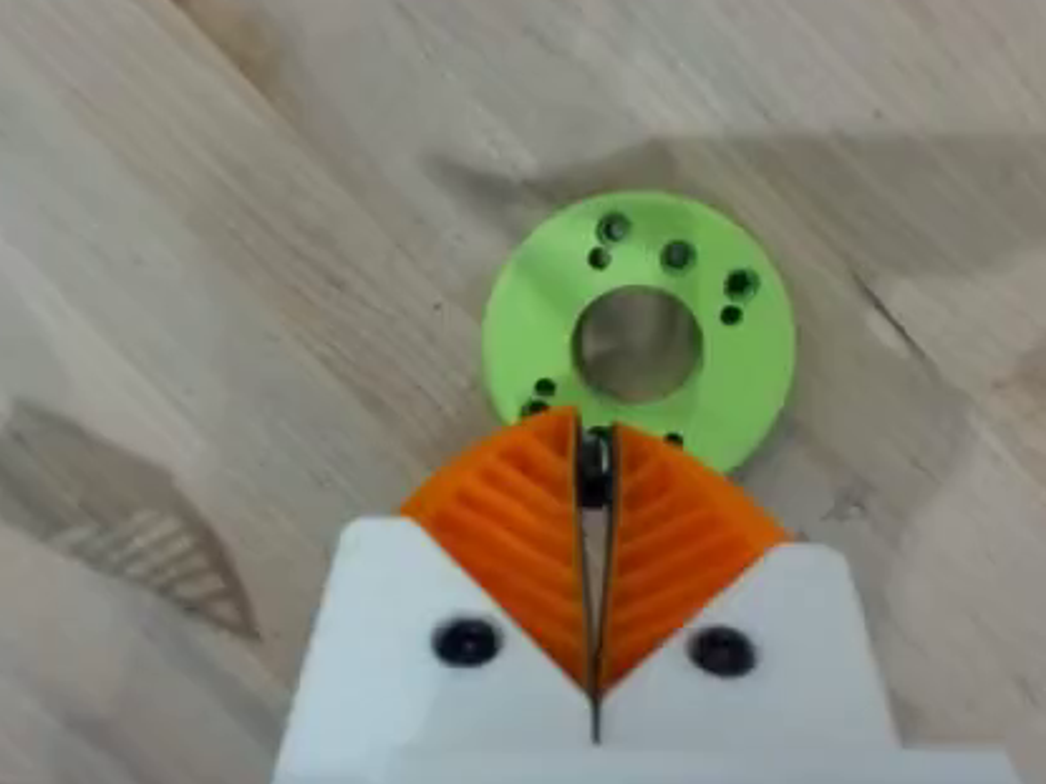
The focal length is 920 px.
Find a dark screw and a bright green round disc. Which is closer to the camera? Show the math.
Dark screw: pixel (722, 651), depth ≈ 13.7 cm
Bright green round disc: pixel (608, 240), depth ≈ 25.9 cm
Comparison: 13.7 < 25.9
Closer to the camera: dark screw
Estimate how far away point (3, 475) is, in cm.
30.4
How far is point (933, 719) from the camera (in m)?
0.296
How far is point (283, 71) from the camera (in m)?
0.275
